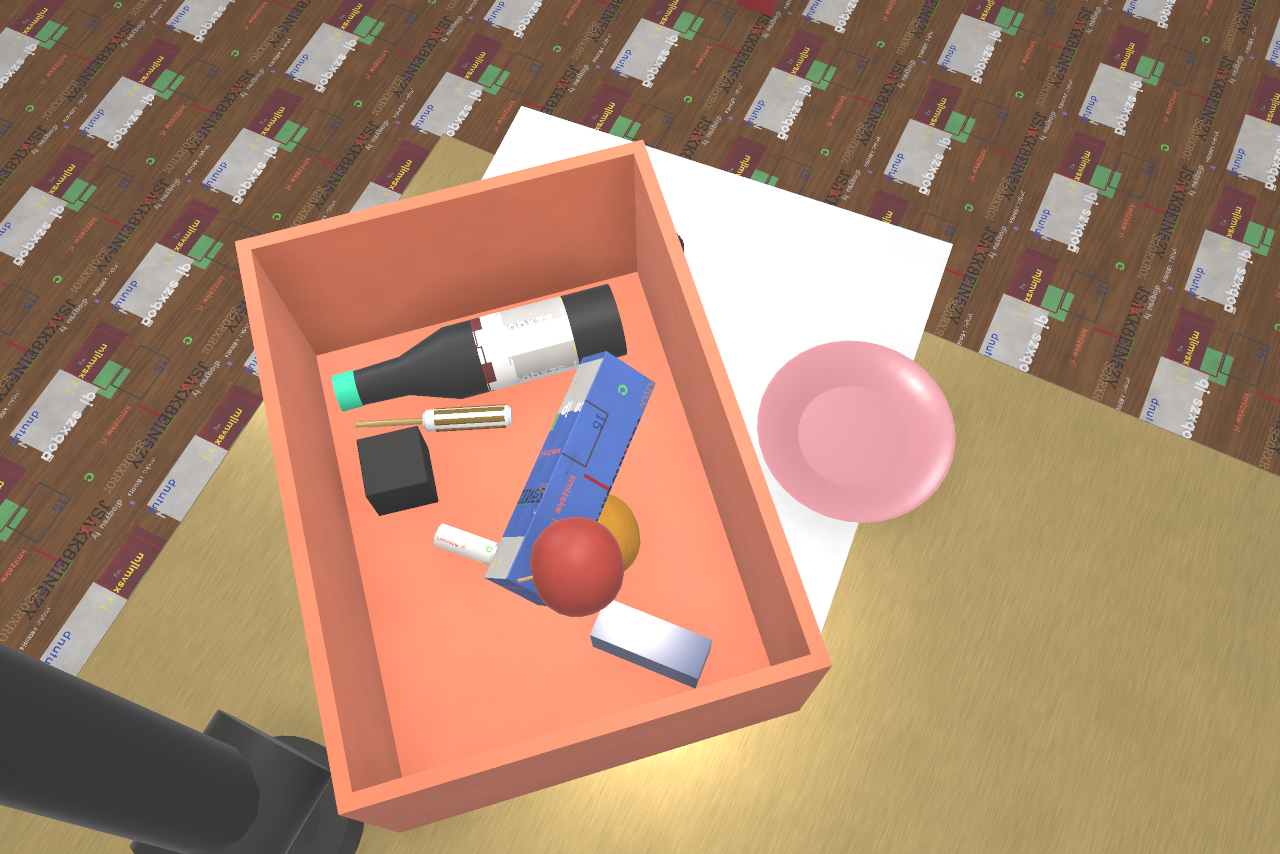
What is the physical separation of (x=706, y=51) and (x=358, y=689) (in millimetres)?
1770

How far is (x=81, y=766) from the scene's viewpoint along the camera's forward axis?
20.98 inches

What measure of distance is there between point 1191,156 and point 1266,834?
65.07 inches

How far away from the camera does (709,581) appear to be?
0.873 meters

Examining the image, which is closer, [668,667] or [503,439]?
[668,667]

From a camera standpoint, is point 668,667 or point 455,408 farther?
point 455,408

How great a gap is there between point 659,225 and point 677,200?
21.9 centimetres

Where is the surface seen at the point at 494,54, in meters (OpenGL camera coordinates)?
(-0.286, 0.733, -2.240)

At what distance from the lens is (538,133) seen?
1042mm

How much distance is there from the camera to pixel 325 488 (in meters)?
0.831

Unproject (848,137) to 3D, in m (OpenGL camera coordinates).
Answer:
(0.394, 0.548, -2.152)

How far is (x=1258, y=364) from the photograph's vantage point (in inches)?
77.06

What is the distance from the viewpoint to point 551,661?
2.792 feet

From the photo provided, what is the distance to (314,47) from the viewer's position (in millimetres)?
2252

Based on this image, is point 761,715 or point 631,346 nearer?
point 761,715

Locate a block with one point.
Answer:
[397, 471]

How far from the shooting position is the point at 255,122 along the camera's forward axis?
218.3 centimetres

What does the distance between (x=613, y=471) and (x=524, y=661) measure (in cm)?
16.3

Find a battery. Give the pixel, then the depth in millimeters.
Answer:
[465,543], 869 millimeters
